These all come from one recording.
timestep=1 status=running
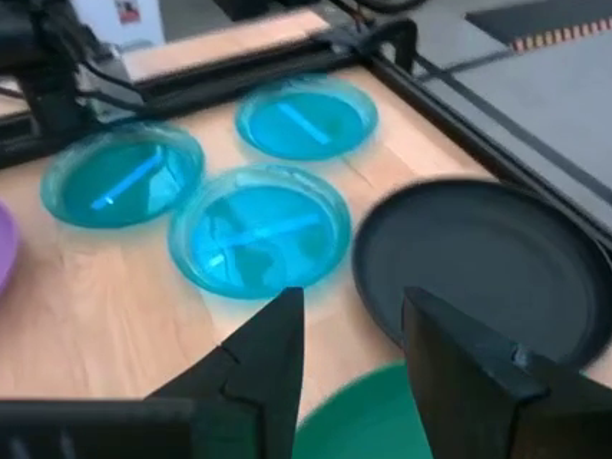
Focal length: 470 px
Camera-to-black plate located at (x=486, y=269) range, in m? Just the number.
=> 0.377
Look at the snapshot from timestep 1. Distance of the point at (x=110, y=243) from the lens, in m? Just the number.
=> 0.405
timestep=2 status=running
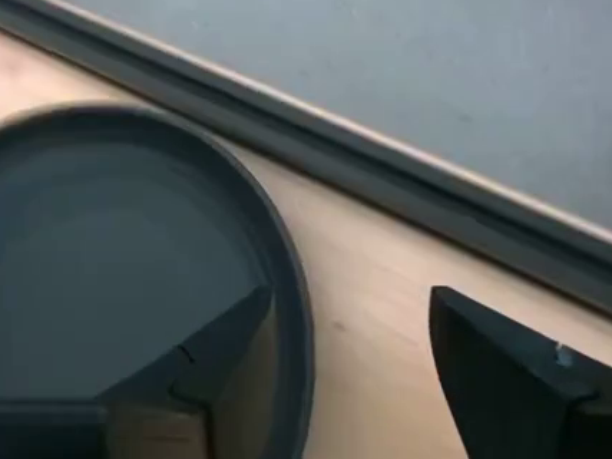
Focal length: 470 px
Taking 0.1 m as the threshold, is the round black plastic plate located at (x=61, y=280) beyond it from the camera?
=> yes
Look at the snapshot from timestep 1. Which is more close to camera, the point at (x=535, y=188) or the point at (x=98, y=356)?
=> point at (x=98, y=356)
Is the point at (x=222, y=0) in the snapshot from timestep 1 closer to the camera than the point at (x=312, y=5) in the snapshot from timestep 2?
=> no
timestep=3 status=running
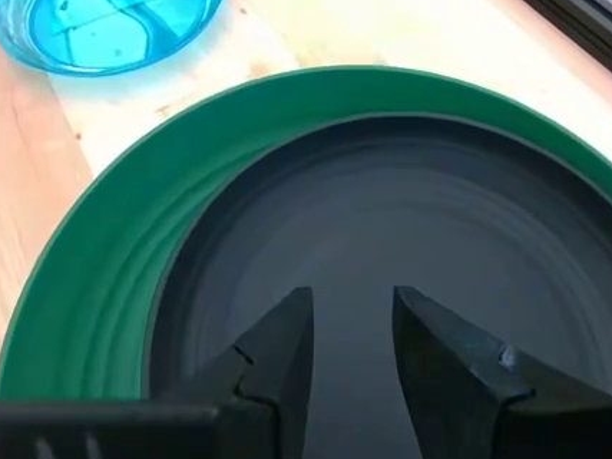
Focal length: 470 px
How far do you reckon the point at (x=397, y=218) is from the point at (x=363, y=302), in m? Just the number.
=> 0.038
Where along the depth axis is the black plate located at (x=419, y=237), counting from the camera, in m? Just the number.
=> 0.189
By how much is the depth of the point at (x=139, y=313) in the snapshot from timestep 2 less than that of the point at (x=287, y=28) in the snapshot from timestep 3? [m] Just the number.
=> 0.121
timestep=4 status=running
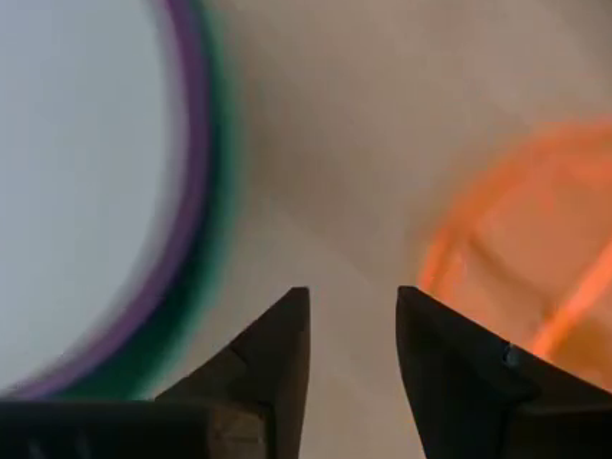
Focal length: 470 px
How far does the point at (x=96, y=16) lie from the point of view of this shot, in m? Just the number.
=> 0.157
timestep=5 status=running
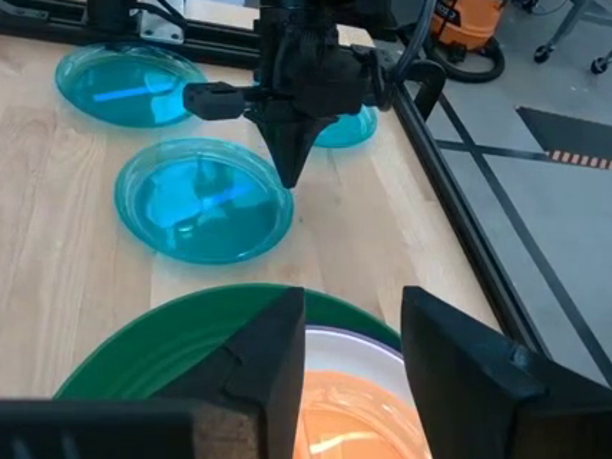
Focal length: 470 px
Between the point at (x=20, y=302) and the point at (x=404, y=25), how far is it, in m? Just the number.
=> 0.330
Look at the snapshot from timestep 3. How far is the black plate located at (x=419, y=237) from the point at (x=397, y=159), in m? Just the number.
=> 0.034
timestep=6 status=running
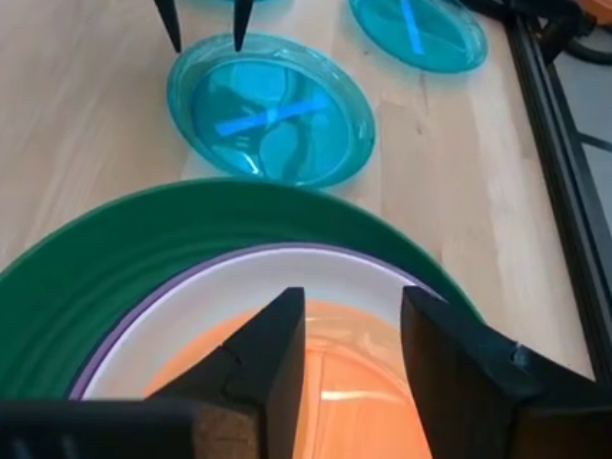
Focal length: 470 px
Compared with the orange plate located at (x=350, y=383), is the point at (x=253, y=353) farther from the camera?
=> no
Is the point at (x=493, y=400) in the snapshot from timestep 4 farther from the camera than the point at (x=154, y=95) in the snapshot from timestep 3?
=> no
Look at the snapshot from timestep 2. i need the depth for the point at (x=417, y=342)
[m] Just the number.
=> 0.167
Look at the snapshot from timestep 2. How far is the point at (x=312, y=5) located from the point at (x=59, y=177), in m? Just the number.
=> 0.593
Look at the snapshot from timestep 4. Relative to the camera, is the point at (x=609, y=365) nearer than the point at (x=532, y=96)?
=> no
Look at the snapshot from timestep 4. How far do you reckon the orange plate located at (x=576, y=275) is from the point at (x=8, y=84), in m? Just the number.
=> 0.246
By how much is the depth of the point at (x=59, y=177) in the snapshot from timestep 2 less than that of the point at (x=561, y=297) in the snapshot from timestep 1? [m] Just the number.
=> 0.145
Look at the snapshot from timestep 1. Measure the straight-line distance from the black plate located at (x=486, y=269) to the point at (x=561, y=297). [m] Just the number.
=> 0.057
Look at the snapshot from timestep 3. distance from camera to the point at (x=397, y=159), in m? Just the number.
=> 0.196
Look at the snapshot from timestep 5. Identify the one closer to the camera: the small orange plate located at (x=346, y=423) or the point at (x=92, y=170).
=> small orange plate located at (x=346, y=423)
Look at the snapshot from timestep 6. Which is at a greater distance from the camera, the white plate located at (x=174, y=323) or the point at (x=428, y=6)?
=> point at (x=428, y=6)
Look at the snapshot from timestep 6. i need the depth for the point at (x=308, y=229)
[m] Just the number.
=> 0.244
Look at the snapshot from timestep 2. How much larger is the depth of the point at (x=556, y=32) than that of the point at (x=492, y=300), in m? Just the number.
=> 0.448
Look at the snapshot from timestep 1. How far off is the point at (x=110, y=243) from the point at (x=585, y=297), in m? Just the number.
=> 0.384
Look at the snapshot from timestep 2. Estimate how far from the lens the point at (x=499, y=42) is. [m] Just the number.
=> 0.626
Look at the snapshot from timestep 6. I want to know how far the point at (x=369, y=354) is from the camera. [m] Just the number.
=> 0.212
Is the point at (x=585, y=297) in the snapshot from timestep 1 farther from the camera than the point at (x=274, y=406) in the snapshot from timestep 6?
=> yes
